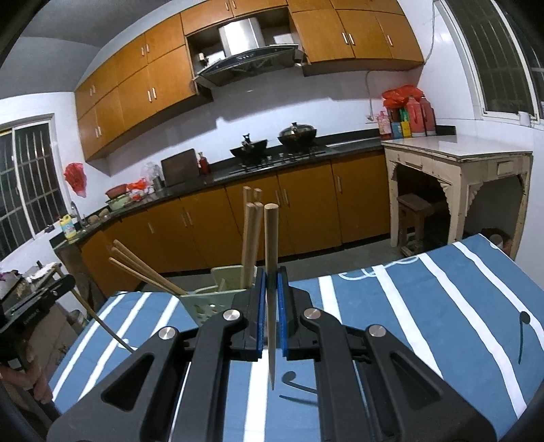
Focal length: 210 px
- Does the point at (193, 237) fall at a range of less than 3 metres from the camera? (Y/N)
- Y
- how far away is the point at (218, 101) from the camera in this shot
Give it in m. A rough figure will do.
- 1.7 metres
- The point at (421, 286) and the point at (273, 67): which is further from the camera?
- The point at (273, 67)
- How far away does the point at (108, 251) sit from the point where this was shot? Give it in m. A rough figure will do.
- 1.4 metres
